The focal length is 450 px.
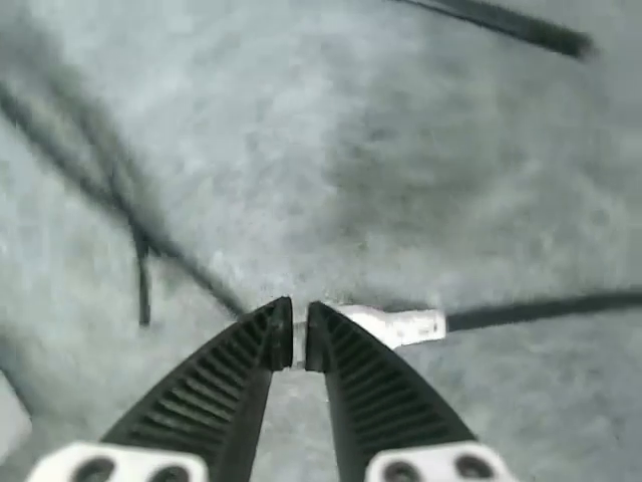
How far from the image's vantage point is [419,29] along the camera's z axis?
12.9 cm

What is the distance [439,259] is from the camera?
0.471 ft

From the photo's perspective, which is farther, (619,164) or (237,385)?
(619,164)

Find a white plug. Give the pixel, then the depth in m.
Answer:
(402,325), 0.145 m

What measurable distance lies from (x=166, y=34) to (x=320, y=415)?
13.6 cm

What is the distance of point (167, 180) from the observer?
0.150 meters

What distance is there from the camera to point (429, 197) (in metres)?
0.139

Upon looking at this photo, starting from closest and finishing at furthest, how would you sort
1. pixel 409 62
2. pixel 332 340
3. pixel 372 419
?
1. pixel 372 419
2. pixel 332 340
3. pixel 409 62

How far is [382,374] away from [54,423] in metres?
0.147

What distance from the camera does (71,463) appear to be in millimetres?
70

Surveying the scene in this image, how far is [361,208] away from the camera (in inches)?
5.62

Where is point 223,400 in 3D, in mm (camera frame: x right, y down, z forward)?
(-18, 32, 90)

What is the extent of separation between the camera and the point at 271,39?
13.5 centimetres

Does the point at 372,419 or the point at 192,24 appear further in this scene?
the point at 192,24

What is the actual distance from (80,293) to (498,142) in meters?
0.151

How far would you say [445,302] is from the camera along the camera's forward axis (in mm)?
147

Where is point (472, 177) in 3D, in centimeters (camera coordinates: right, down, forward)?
(4.7, -1.8, 13.6)

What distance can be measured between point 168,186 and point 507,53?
110 millimetres
